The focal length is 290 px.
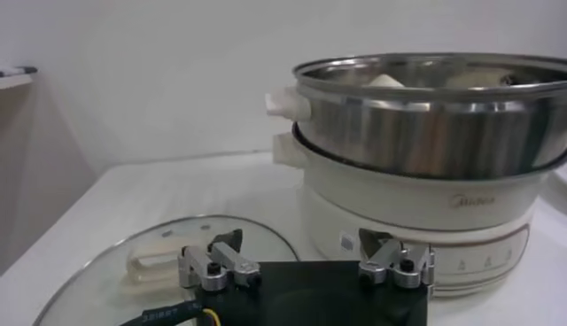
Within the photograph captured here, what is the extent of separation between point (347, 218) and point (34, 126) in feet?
2.25

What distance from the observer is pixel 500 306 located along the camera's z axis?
0.967ft

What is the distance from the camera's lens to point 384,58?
44.1cm

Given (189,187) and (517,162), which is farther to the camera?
(189,187)

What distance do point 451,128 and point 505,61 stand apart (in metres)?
0.24

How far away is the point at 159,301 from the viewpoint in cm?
31.7

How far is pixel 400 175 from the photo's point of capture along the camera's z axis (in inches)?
9.58

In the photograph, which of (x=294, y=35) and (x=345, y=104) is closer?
(x=345, y=104)

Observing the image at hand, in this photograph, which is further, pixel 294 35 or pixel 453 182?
pixel 294 35

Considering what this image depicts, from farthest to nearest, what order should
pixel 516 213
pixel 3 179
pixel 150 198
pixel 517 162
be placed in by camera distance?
pixel 3 179
pixel 150 198
pixel 516 213
pixel 517 162

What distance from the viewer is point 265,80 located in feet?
2.05

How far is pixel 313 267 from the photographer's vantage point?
16.4 centimetres

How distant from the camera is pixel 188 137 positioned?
2.161 ft

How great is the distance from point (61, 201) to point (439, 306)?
80.0 centimetres

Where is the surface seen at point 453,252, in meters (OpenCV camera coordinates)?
(0.156, 0.081, 0.269)

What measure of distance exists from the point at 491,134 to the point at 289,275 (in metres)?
0.18

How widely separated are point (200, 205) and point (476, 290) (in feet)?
1.31

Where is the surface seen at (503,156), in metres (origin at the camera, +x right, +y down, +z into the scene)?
(0.168, -0.007, 0.223)

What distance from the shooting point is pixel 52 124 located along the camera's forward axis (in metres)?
0.61

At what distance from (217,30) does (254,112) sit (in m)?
0.18

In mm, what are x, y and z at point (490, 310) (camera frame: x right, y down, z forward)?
(207, 146, 291)

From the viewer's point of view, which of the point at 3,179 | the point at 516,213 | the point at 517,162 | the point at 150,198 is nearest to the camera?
the point at 517,162

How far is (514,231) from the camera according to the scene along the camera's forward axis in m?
0.28
